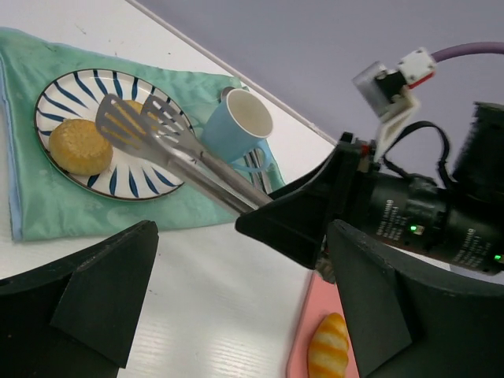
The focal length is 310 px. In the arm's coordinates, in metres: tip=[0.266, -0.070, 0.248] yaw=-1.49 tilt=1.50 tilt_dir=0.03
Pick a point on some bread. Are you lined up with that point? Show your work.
Bread: at (79, 150)
Where the gripper would land if lowered vertically: (116, 317)
Offset right in the picture ≈ -0.085 m
Offset up in the picture ≈ 0.148 m
Picture right, in the arm's axes = (cos(yaw), sin(yaw)) = (cos(-1.49), sin(-1.49)) = (0.081, -0.997)
Picture up, in the arm's axes = (-sin(yaw), cos(yaw)) = (0.997, 0.081)
Move = offset right × picture right + offset up × picture up = -0.085 × (0.081, -0.997) + 0.148 × (0.997, 0.081) = (0.141, 0.097) m
Goal = tip + move = (0.266, -0.070) + (0.141, 0.097) = (0.407, 0.027) m
Distance to move = √(0.141² + 0.097²) = 0.171 m
Lined up (within 0.02 m)? 0.171 ≥ 0.02, so no
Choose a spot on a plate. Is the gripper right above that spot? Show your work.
Plate: at (131, 179)
Where the gripper would land if lowered vertically: (116, 317)
Offset right in the picture ≈ -0.022 m (as if seen from straight overhead; perspective puts the point's pixel right of the landing spot)
Offset up in the picture ≈ 0.160 m
Picture right, in the arm's axes = (cos(yaw), sin(yaw)) = (cos(-1.49), sin(-1.49)) = (0.081, -0.997)
Picture up, in the arm's axes = (-sin(yaw), cos(yaw)) = (0.997, 0.081)
Move = offset right × picture right + offset up × picture up = -0.022 × (0.081, -0.997) + 0.160 × (0.997, 0.081) = (0.158, 0.035) m
Goal = tip + move = (0.266, -0.070) + (0.158, 0.035) = (0.424, -0.035) m
Distance to move = √(0.158² + 0.035²) = 0.162 m
Lined up (within 0.02 m)? 0.162 ≥ 0.02, so no
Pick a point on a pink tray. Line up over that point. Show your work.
Pink tray: at (323, 301)
Where the gripper would land if lowered vertically: (116, 317)
Offset right in the picture ≈ 0.304 m
Offset up in the picture ≈ 0.061 m
Picture right, in the arm's axes = (cos(yaw), sin(yaw)) = (cos(-1.49), sin(-1.49)) = (0.081, -0.997)
Picture up, in the arm's axes = (-sin(yaw), cos(yaw)) = (0.997, 0.081)
Move = offset right × picture right + offset up × picture up = 0.304 × (0.081, -0.997) + 0.061 × (0.997, 0.081) = (0.085, -0.298) m
Goal = tip + move = (0.266, -0.070) + (0.085, -0.298) = (0.351, -0.368) m
Distance to move = √(0.085² + (-0.298)²) = 0.310 m
Lined up already (within 0.02 m)? 0.310 ≥ 0.02, so no
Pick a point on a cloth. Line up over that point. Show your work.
Cloth: at (51, 208)
Where the gripper would land if lowered vertically: (116, 317)
Offset right in the picture ≈ -0.090 m
Offset up in the picture ≈ 0.093 m
Picture right, in the arm's axes = (cos(yaw), sin(yaw)) = (cos(-1.49), sin(-1.49)) = (0.081, -0.997)
Picture up, in the arm's axes = (-sin(yaw), cos(yaw)) = (0.997, 0.081)
Move = offset right × picture right + offset up × picture up = -0.090 × (0.081, -0.997) + 0.093 × (0.997, 0.081) = (0.085, 0.097) m
Goal = tip + move = (0.266, -0.070) + (0.085, 0.097) = (0.351, 0.027) m
Distance to move = √(0.085² + 0.097²) = 0.129 m
Lined up already (within 0.02 m)? 0.129 ≥ 0.02, so no
